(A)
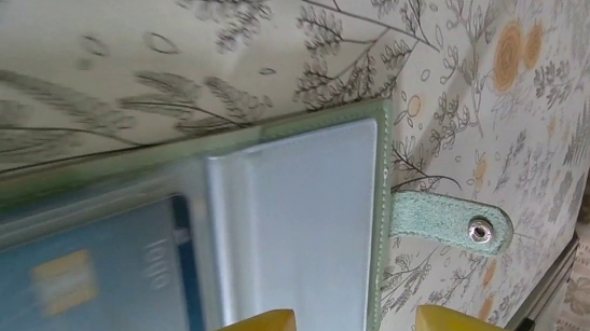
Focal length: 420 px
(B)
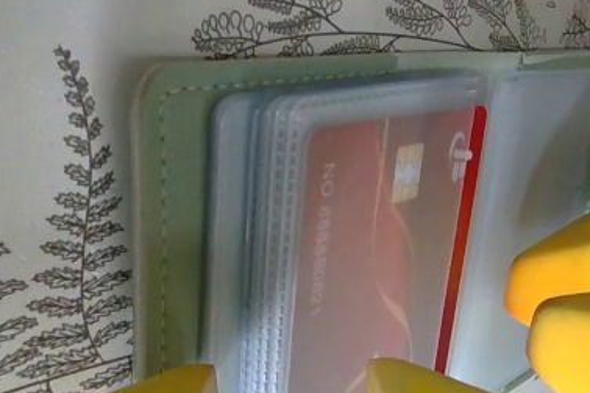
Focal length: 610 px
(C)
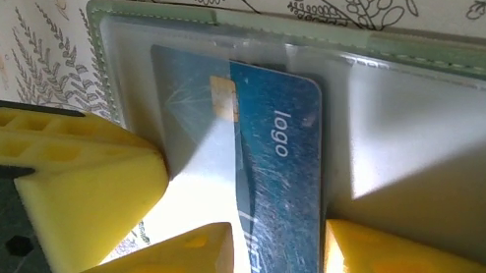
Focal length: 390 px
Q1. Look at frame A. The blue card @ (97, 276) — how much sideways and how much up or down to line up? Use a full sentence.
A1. The end effector points straight at the blue card @ (97, 276) after shifting 2.0 inches to the left and 0.7 inches up.

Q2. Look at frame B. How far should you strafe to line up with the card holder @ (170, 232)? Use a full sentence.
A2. In the left-right direction, the card holder @ (170, 232) is displaced from the claw by 0.7 inches to the left.

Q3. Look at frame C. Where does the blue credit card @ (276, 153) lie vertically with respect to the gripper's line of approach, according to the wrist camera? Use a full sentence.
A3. Relative to where the jaws point in the wrist view, the blue credit card @ (276, 153) is 0.8 inches up.

